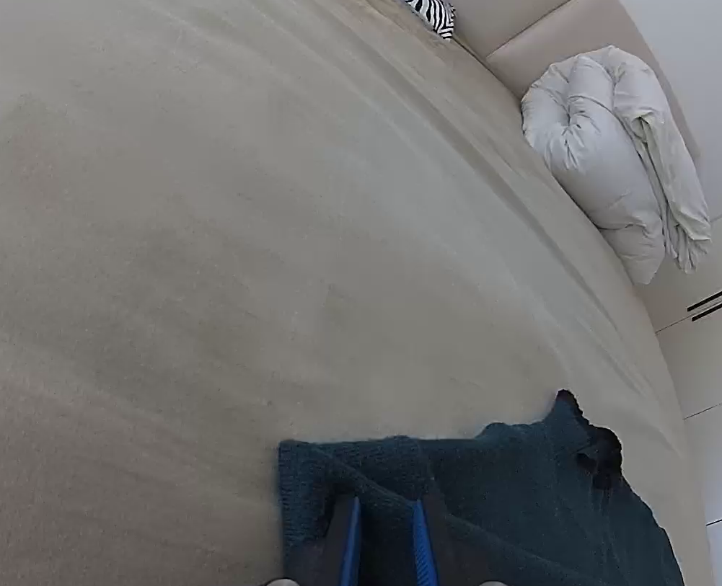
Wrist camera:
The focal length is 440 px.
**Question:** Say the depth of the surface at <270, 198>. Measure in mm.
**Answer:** 159 millimeters.

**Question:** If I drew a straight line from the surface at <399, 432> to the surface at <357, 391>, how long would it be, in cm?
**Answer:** 2.2 centimeters.

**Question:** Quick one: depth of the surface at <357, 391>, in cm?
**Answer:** 14.5 centimeters.

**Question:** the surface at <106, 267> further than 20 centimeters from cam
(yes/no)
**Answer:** No.

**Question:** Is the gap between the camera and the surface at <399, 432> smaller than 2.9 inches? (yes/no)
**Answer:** No.

